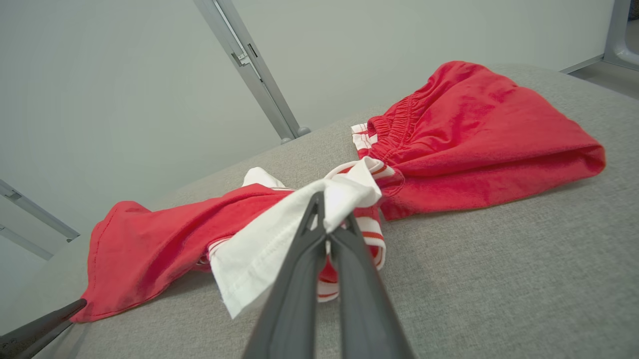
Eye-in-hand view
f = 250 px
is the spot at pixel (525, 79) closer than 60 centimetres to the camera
Yep.
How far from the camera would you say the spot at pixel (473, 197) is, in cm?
Around 18.0 centimetres.
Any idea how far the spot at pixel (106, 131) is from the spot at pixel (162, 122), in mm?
174 millimetres or so.
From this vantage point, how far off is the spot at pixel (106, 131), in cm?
Somewhere near 68.5 centimetres.
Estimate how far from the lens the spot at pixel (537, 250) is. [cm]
It's 14.6 centimetres away.
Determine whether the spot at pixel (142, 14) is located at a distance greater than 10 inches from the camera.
Yep.
